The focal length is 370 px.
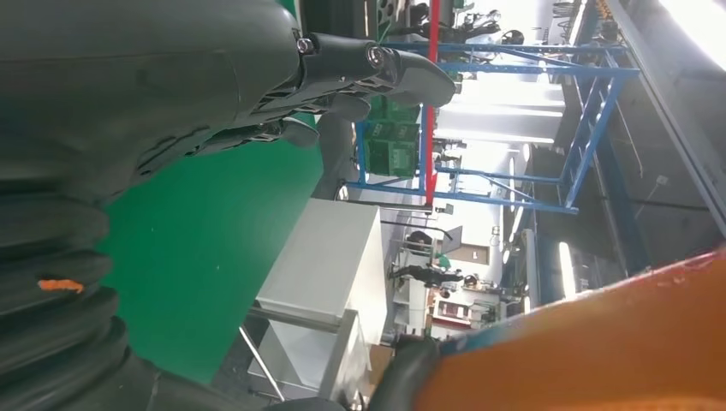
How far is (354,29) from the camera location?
755 mm

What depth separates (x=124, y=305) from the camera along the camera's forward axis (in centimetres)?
41.2
